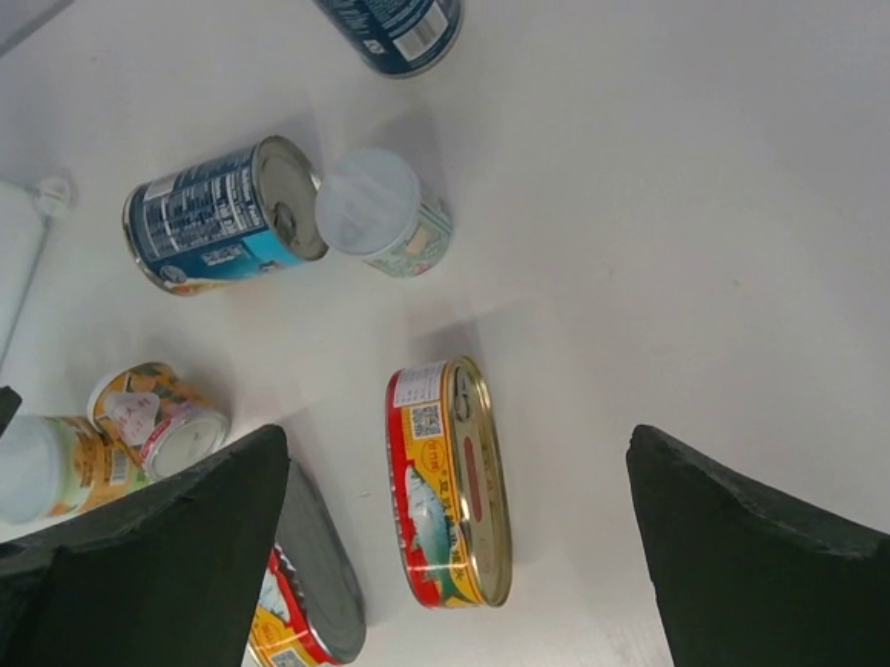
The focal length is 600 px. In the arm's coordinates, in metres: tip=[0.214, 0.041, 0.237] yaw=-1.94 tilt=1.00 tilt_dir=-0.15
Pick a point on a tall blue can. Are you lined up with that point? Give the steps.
Tall blue can: at (402, 37)
Where the gripper would land if lowered vertically: (576, 421)
Offset right in the picture: about -0.104 m
Offset up in the picture: about 0.249 m
Picture right, in the arm's axes = (cos(yaw), sin(yaw)) = (cos(-1.94), sin(-1.94)) = (-0.361, -0.933)
Picture up, in the arm's axes = (-sin(yaw), cos(yaw)) = (0.933, -0.361)
Move = offset right * picture right + offset up * picture up = -0.104 * (-0.361, -0.933) + 0.249 * (0.933, -0.361) = (0.270, 0.007) m
Target = tip + move = (0.214, 0.041) + (0.270, 0.007) = (0.484, 0.048) m
Length of the move = sqrt(0.270^2 + 0.007^2) = 0.270 m
Lined up (within 0.02 m)? 0.270 >= 0.02, so no
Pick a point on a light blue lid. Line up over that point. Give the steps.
Light blue lid: at (369, 203)
Where the gripper would land if lowered vertically: (576, 421)
Offset right in the picture: about -0.112 m
Offset up in the picture: about 0.129 m
Picture right, in the arm's axes = (cos(yaw), sin(yaw)) = (cos(-1.94), sin(-1.94)) = (-0.361, -0.933)
Picture up, in the arm's axes = (-sin(yaw), cos(yaw)) = (0.933, -0.361)
Move = offset right * picture right + offset up * picture up = -0.112 * (-0.361, -0.933) + 0.129 * (0.933, -0.361) = (0.161, 0.058) m
Target = tip + move = (0.214, 0.041) + (0.161, 0.058) = (0.375, 0.099) m
Length of the move = sqrt(0.161^2 + 0.058^2) = 0.171 m
Lined up to begin with (within 0.02 m)? 0.171 >= 0.02, so no
